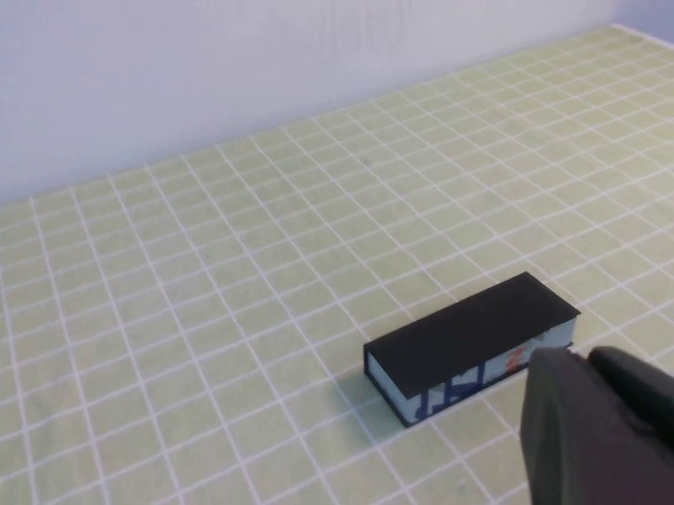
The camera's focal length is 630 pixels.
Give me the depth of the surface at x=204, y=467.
19.0 inches
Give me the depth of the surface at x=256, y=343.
22.7 inches
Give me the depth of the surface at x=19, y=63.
28.1 inches
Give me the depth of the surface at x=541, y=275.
23.8 inches
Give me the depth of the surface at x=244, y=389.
21.1 inches
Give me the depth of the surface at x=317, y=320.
23.3 inches
